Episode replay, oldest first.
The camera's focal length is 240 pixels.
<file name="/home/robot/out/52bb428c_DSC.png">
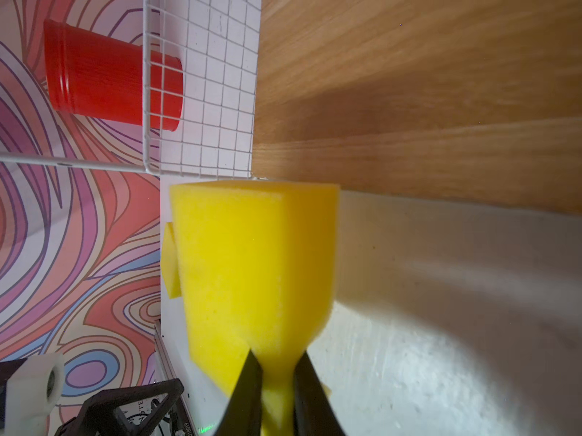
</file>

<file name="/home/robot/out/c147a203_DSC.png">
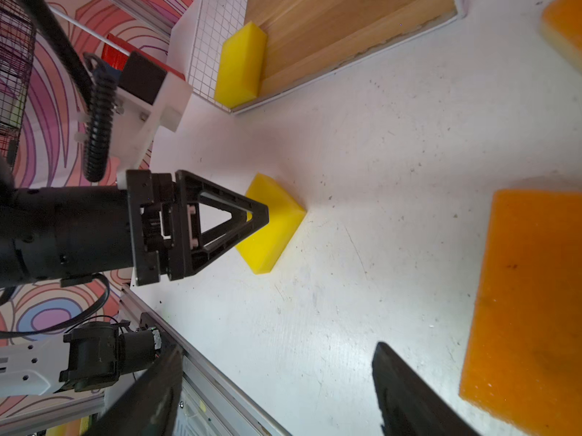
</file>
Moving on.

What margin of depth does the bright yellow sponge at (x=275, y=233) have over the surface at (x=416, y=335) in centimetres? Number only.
7.6
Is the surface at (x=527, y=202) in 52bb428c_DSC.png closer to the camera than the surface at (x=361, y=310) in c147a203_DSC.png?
yes
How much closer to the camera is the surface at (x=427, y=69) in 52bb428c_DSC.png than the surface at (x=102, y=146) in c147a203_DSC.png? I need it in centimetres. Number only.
4.5
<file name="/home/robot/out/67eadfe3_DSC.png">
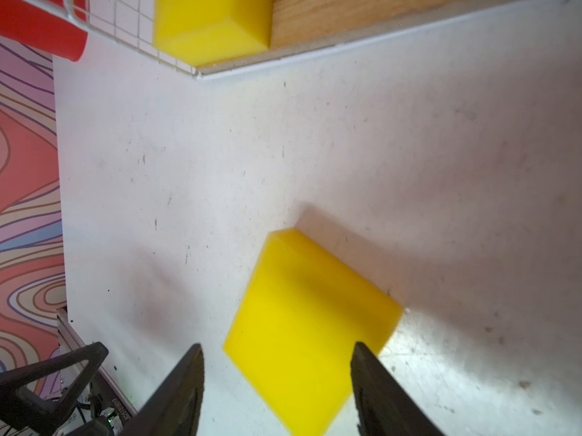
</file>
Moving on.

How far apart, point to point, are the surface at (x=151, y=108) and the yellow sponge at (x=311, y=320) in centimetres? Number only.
23.1
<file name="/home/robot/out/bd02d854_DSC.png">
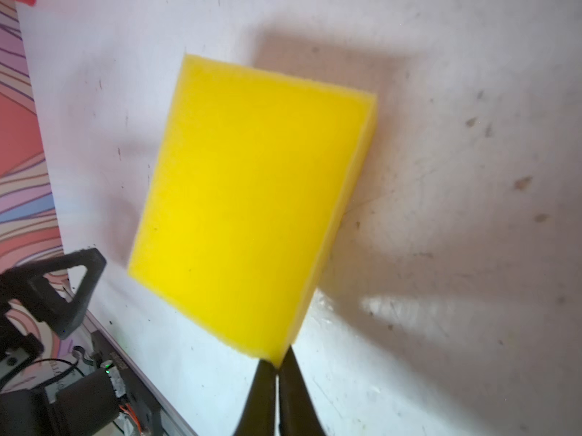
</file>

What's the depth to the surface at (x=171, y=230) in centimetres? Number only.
9.3
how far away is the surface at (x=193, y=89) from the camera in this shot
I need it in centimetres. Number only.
8.5
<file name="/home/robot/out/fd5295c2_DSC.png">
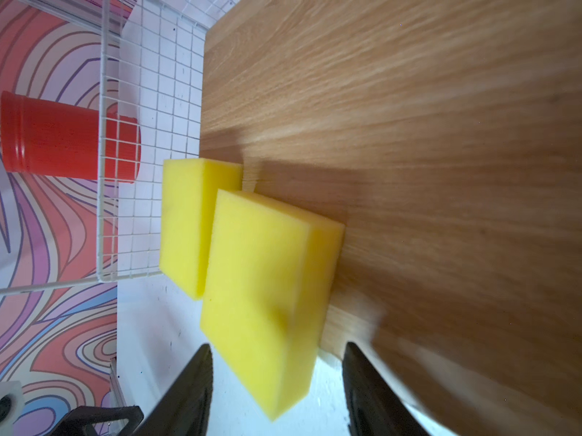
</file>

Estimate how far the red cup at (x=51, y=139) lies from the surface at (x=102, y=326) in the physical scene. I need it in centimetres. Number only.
45.6
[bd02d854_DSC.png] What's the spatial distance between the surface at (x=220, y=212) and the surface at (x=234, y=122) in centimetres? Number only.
2.9
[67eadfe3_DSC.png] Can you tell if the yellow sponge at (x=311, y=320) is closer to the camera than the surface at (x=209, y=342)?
yes
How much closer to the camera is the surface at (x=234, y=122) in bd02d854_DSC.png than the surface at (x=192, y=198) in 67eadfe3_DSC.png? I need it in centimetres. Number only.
12.1
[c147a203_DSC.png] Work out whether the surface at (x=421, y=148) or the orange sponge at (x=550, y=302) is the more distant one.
surface at (x=421, y=148)
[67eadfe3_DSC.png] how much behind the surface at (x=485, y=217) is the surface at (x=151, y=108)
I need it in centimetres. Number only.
12.3
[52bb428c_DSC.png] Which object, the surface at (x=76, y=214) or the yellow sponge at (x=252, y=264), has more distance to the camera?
surface at (x=76, y=214)
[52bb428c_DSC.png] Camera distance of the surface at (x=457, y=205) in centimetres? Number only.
9.4
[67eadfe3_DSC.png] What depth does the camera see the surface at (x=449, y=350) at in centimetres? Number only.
11.2
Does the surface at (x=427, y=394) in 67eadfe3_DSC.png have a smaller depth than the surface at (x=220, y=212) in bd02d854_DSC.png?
no
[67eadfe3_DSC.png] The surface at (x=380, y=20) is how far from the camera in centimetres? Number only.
10.5
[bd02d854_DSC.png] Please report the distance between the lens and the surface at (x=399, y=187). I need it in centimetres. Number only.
8.6
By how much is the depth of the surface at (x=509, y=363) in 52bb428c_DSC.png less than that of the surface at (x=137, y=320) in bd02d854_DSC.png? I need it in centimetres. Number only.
17.2
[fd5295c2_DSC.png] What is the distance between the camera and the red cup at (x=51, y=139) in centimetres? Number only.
30.1
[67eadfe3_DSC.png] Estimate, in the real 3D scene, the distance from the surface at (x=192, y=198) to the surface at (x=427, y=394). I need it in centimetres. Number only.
19.2
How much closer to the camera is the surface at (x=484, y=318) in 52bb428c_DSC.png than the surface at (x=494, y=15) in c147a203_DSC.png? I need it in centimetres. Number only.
9.1
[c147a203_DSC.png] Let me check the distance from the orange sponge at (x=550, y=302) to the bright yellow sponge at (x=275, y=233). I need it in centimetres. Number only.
19.6
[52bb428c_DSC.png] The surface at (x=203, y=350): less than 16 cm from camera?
yes
